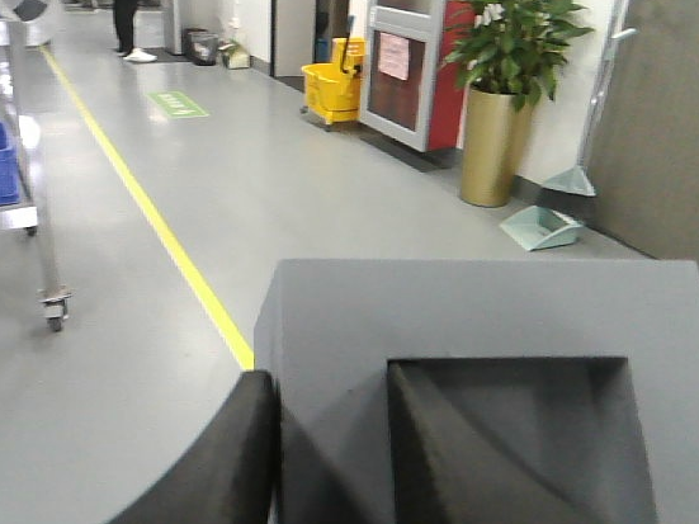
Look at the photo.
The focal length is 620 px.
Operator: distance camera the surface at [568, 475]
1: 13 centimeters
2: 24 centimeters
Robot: 1
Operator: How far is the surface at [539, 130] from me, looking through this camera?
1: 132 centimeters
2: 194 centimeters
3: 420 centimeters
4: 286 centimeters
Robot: 4
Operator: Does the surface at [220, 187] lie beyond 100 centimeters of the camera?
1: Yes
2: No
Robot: 1
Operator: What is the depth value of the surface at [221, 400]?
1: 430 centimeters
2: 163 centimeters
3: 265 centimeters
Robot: 2
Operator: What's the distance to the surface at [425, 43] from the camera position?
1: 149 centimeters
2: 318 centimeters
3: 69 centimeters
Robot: 2
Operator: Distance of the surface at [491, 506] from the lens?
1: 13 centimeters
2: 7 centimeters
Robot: 2
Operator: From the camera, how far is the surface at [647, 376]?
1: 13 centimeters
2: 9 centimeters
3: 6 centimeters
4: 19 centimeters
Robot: 1
